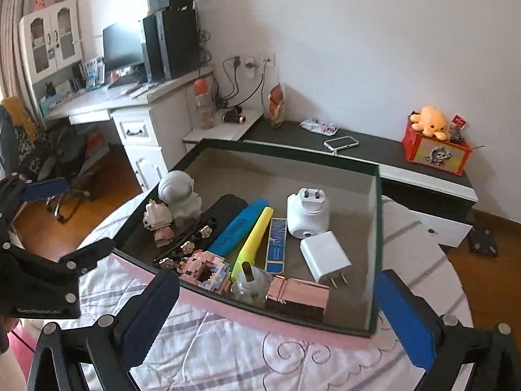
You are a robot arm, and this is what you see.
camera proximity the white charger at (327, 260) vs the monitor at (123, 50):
white charger
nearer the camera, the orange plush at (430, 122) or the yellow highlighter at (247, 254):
yellow highlighter
